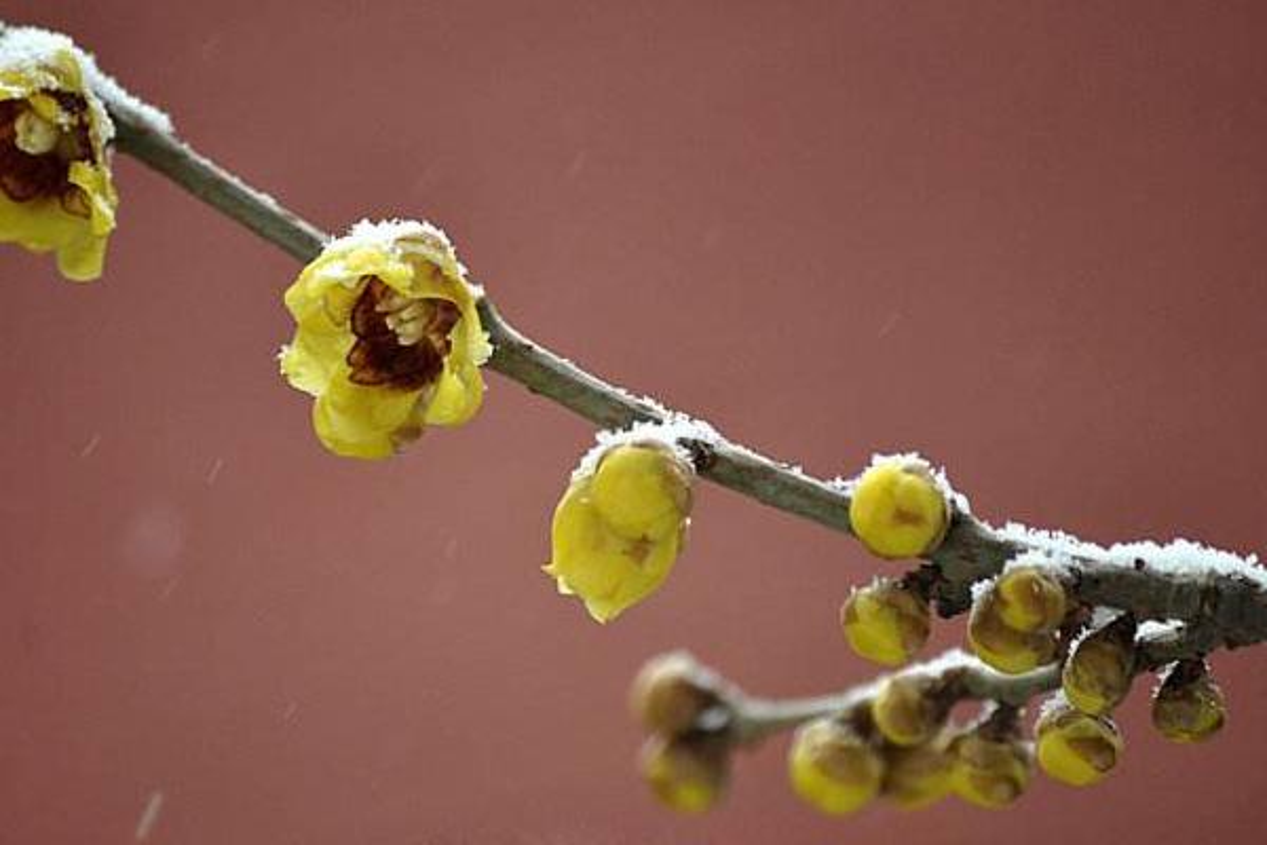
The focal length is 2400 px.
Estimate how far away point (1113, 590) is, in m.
0.22
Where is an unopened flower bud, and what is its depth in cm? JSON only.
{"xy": [621, 527], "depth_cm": 22.5}
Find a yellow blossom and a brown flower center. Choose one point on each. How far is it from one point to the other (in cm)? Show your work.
Yellow blossom: pixel (385, 339), depth ≈ 23.3 cm
Brown flower center: pixel (400, 339), depth ≈ 23.3 cm
Offset in the image plane ≈ 0.1 cm
Depth offset = 23.3 − 23.3 = 0.0 cm
Distance = √(offset in the image plane² + depth offset²) = √(0.1² + 0.0²) = 0.1 cm
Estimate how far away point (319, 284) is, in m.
0.23
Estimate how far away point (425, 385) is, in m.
0.23
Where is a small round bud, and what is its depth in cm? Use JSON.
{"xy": [898, 508], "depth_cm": 21.9}
